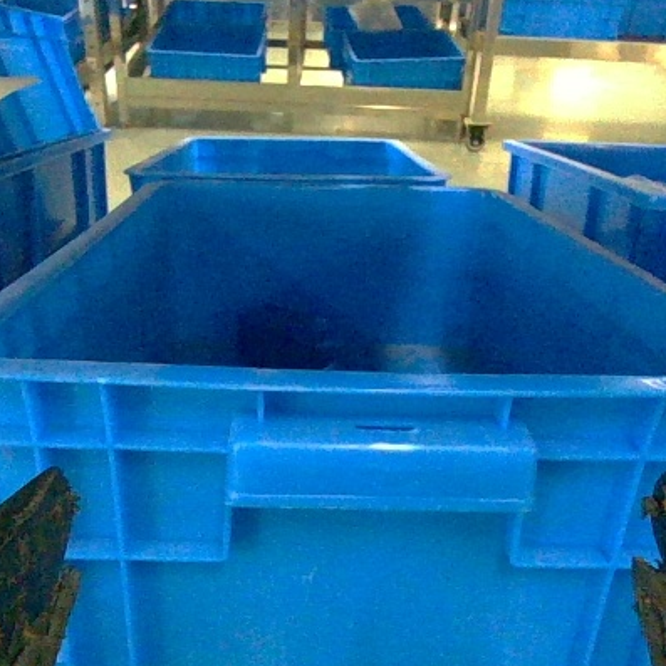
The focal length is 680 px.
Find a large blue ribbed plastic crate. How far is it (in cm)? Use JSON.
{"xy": [237, 153], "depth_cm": 102.0}
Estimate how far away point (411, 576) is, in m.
0.260
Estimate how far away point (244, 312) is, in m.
0.641
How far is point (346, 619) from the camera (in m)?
0.270
